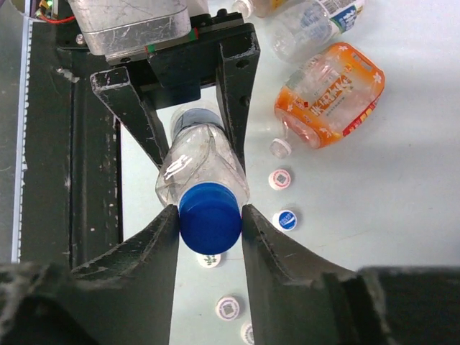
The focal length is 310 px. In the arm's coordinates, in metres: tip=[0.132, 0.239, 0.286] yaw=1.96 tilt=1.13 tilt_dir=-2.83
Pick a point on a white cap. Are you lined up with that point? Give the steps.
White cap: at (228, 305)
Where the gripper would land, going straight down: (209, 210)
Gap right in the picture ≈ 0.058 m
Gap up in the picture ≈ -0.089 m
Picture right, in the arm's axes = (cos(yaw), sin(yaw)) = (cos(1.96), sin(1.96)) = (-0.379, 0.925)
Picture up, in the arm's axes = (-sin(yaw), cos(yaw)) = (-0.925, -0.379)
Move = gap right · picture right + gap up · picture up = 0.058 · (-0.379, 0.925) + (-0.089) · (-0.925, -0.379) = (0.060, 0.087) m
Target = tip + move = (0.132, 0.239) + (0.060, 0.087) = (0.192, 0.326) m
Length of the move = √(0.060² + 0.087²) = 0.106 m
Lined up (within 0.02 m)? 0.106 ≥ 0.02, so no
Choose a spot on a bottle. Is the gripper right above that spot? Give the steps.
Bottle: at (200, 154)
Where the gripper would land, going straight down: (209, 210)
Gap right in the picture ≈ 0.000 m
Gap up in the picture ≈ 0.039 m
Picture right, in the arm's axes = (cos(yaw), sin(yaw)) = (cos(1.96), sin(1.96)) = (-0.379, 0.925)
Picture up, in the arm's axes = (-sin(yaw), cos(yaw)) = (-0.925, -0.379)
Move = gap right · picture right + gap up · picture up = 0.000 · (-0.379, 0.925) + 0.039 · (-0.925, -0.379) = (-0.036, -0.015) m
Target = tip + move = (0.132, 0.239) + (-0.036, -0.015) = (0.096, 0.224) m
Length of the move = √((-0.036)² + (-0.015)²) = 0.039 m
Lined up (within 0.02 m)? 0.039 ≥ 0.02, so no
